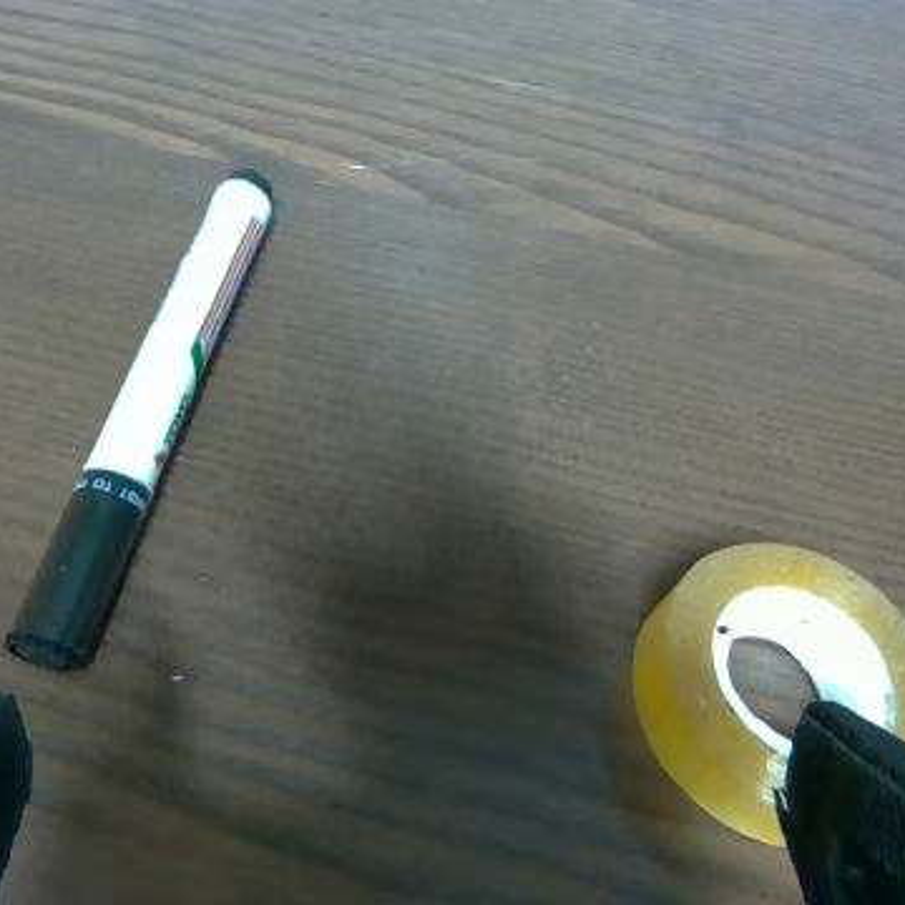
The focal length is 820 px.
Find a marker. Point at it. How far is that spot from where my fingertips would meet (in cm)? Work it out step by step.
Where the fingertips would meet: pixel (391, 743), depth ≈ 9.5 cm
Marker: pixel (56, 632), depth ≈ 15.5 cm
Forward = object depth − fingertip depth = 15.5 − 9.5 = 6.0 cm
Right of the fingertips ≈ -6.4 cm
Down from the fingertips ≈ 0.0 cm
Distance = √(forward² + right² + down²) = √(6.0² + (-6.4)² + 0.0²) = 8.8 cm
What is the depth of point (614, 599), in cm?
18.1
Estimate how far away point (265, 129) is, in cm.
25.7
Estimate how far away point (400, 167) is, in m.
0.25
